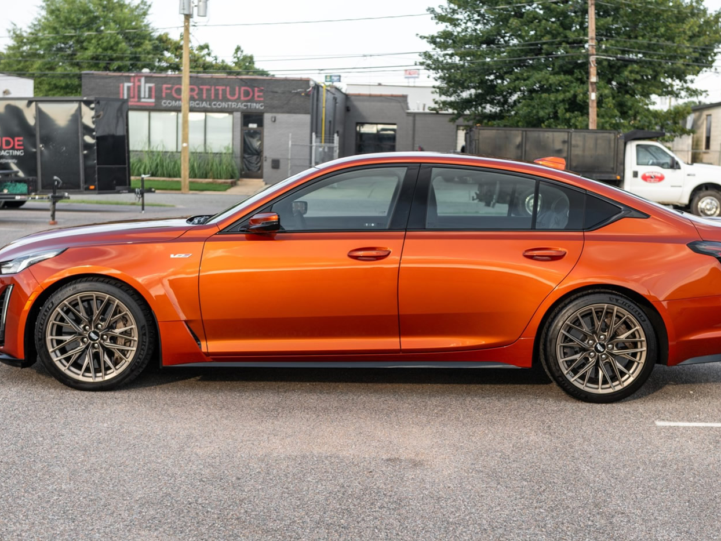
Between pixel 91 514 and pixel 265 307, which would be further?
pixel 265 307

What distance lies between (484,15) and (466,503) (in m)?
35.8

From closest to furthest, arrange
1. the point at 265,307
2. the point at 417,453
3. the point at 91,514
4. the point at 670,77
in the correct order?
the point at 91,514 < the point at 417,453 < the point at 265,307 < the point at 670,77

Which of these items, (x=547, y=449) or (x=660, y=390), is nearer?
(x=547, y=449)

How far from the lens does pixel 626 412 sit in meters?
5.57

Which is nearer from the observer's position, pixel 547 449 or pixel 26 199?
pixel 547 449

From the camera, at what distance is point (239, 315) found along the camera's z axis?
221 inches

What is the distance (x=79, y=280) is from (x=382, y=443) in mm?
2345

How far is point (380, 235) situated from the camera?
18.5ft

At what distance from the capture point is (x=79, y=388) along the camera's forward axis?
19.0 feet

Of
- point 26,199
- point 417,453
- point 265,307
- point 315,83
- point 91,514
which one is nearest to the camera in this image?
point 91,514

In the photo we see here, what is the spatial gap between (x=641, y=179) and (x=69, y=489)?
2213 cm

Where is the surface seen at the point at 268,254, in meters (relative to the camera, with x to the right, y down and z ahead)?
(-0.59, -0.10, 5.60)

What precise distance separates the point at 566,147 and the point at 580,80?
11.8 metres

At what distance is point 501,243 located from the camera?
5.62 meters

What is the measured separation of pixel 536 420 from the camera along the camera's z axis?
5370 millimetres

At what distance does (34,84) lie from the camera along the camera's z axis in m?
72.9

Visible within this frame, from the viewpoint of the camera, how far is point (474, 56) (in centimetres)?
3690

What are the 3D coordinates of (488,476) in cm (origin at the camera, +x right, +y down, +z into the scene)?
(65, 104, 438)

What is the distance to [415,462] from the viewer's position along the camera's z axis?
4576 millimetres

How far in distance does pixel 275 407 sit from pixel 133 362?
1.01 m

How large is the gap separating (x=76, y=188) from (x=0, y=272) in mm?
16745

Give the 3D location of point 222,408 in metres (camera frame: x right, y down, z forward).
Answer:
(-0.88, 0.87, 5.51)
